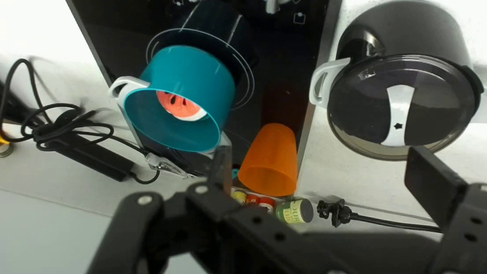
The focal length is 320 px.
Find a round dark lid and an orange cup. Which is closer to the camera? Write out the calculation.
Round dark lid: at (401, 102), depth ≈ 25.2 cm
Orange cup: at (277, 181), depth ≈ 45.5 cm
Depths: 25.2 < 45.5
Closer to the camera: round dark lid
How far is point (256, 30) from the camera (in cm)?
34.2
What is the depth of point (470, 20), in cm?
28.4
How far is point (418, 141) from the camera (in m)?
0.280
